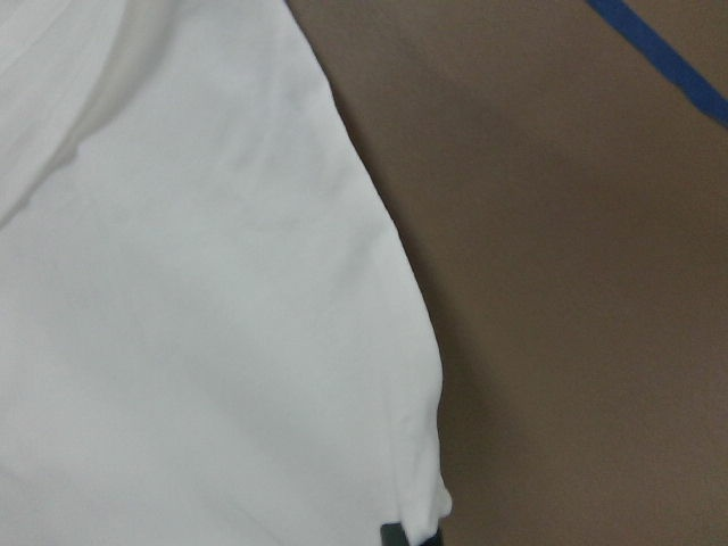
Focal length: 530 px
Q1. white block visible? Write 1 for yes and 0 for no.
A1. 0

Q2. Depth of the spot at pixel (74, 69) from the viewer?
A2. 10.1 inches

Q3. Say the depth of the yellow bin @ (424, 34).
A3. I can't see the yellow bin here.

Q4. Distance, the white cloth @ (205, 342) to the spot at pixel (478, 64)?
A4. 7.0 inches

